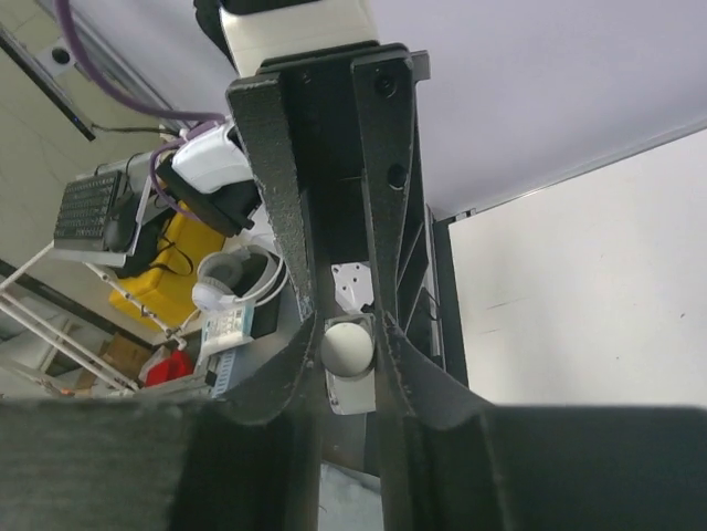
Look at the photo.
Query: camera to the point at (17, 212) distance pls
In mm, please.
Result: 2159 millimeters
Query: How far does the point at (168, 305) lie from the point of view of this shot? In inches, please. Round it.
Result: 94 inches
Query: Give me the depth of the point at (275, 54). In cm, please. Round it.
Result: 17 centimeters
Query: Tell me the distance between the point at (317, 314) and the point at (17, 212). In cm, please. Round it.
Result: 266 centimeters
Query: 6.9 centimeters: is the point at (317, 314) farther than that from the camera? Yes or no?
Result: yes
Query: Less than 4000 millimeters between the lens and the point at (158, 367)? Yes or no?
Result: yes
